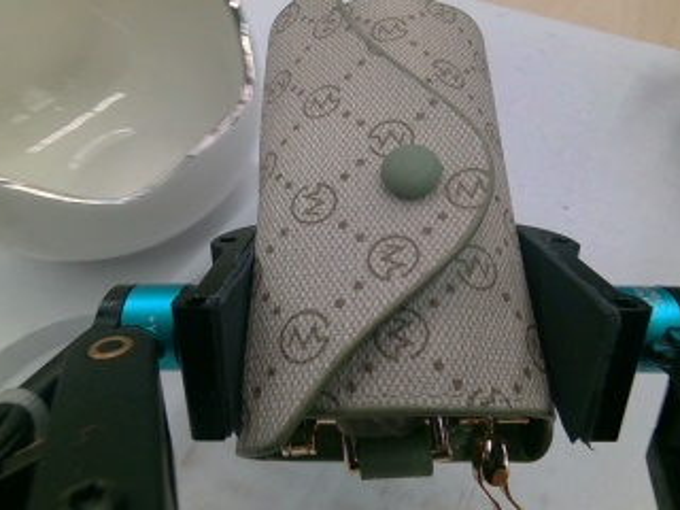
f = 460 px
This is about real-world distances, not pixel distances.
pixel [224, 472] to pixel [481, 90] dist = 15.0 cm
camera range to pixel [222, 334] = 7.0 cm
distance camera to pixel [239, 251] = 8.4 cm
